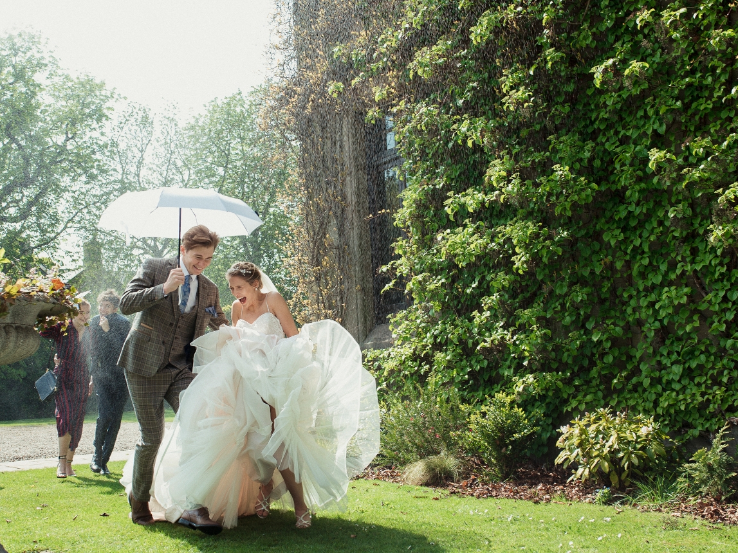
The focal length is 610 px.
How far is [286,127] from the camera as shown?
964cm

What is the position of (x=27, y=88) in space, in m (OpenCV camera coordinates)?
(-12.82, -7.06, 22.74)

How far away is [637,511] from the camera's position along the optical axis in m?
4.19

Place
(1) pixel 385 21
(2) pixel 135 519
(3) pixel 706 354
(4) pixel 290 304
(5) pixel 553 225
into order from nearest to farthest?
(2) pixel 135 519
(3) pixel 706 354
(5) pixel 553 225
(1) pixel 385 21
(4) pixel 290 304

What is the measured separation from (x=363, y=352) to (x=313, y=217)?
92.2 inches

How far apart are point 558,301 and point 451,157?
2.13 meters

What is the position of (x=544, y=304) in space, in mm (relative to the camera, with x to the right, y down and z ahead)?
(1715, 273, 5902)

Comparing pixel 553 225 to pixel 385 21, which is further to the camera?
pixel 385 21

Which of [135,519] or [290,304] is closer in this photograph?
[135,519]

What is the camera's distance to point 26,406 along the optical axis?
1714cm

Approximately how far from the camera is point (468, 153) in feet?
22.0

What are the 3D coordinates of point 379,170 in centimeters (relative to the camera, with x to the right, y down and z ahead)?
(15, -155, 884)

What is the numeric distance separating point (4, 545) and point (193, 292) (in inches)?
75.0

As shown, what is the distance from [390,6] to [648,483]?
6.30 metres

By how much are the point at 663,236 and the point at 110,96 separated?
82.5ft

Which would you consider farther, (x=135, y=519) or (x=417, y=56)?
(x=417, y=56)

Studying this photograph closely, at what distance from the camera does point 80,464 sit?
7275 millimetres

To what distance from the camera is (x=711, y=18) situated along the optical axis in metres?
4.77

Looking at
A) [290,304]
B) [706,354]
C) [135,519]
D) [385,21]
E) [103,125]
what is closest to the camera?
[135,519]

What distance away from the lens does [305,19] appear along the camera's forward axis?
9354 mm

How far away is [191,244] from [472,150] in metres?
3.66

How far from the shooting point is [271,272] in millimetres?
24526

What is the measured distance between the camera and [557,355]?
577 centimetres
